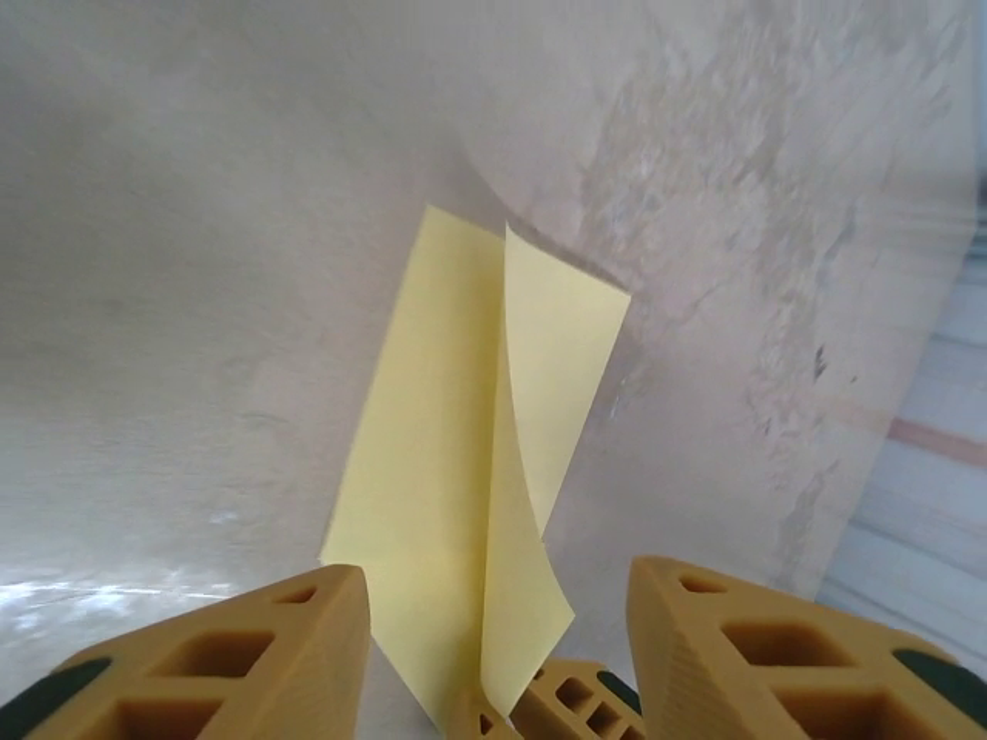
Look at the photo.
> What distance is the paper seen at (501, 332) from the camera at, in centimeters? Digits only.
18.2
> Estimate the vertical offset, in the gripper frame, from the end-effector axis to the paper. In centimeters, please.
up: 0.1
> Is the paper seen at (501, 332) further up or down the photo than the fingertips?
up
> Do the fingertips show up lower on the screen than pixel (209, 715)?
no
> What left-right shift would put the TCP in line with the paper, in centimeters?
right: 0.3
